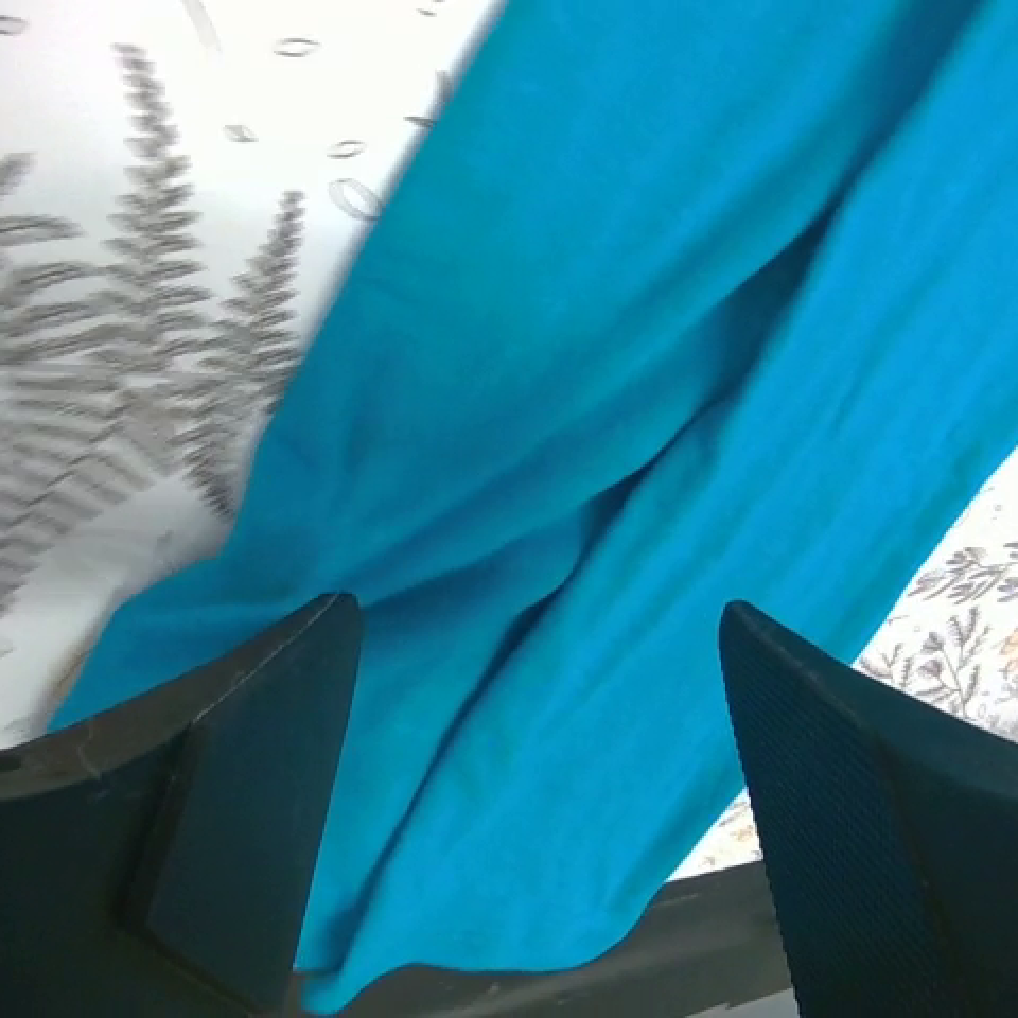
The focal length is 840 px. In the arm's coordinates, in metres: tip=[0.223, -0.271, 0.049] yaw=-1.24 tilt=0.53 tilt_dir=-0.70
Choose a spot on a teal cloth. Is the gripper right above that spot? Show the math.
Teal cloth: at (722, 285)
Going straight down, the gripper lands at: (456, 512)
Gap right in the picture ≈ 0.058 m
Gap up in the picture ≈ 0.042 m
Picture right, in the arm's axes = (cos(yaw), sin(yaw)) = (cos(-1.24), sin(-1.24)) = (0.325, -0.946)
Picture up, in the arm's axes = (-sin(yaw), cos(yaw)) = (0.946, 0.325)
Move = gap right * picture right + gap up * picture up = 0.058 * (0.325, -0.946) + 0.042 * (0.946, 0.325) = (0.059, -0.041) m
Target = tip + move = (0.223, -0.271) + (0.059, -0.041) = (0.282, -0.312) m
Length of the move = sqrt(0.059^2 + (-0.041)^2) = 0.072 m
Lined up (within 0.02 m)? 0.072 >= 0.02, so no
